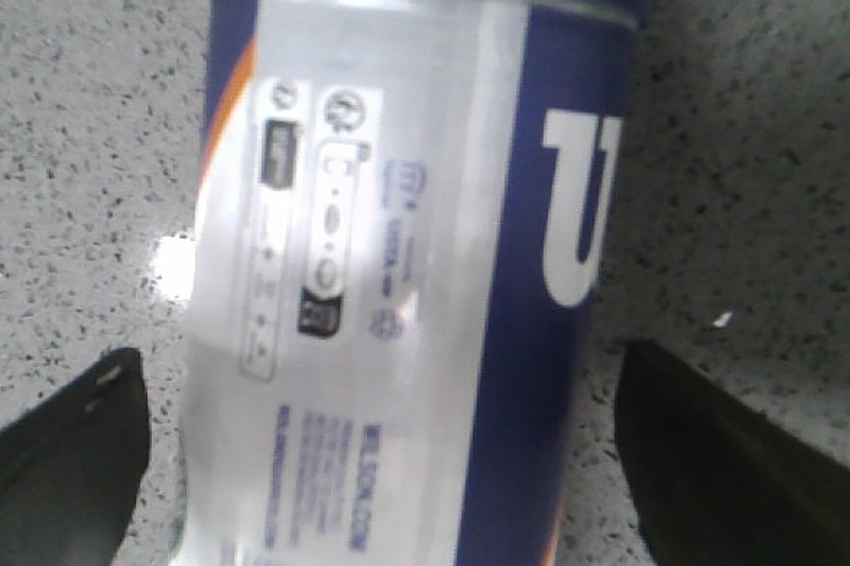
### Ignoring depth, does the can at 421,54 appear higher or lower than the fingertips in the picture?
higher

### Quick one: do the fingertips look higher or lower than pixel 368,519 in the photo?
higher

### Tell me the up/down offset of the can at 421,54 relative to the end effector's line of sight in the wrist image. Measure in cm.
6 cm up

